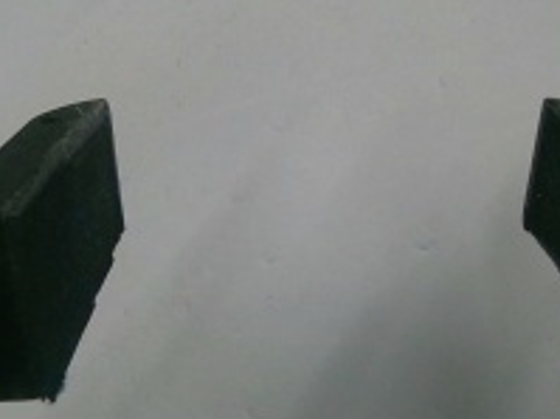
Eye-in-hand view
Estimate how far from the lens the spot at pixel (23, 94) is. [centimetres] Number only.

21.9

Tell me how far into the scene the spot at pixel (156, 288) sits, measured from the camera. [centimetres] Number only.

15.5

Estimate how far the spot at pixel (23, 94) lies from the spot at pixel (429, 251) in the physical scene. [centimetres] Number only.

15.8

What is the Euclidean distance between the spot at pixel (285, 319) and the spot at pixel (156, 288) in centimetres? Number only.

3.6

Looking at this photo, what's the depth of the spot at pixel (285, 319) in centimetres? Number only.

13.9

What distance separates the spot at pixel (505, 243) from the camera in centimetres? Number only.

13.1

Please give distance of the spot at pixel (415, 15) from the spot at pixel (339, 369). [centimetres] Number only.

10.5

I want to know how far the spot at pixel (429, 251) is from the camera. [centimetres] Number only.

13.6

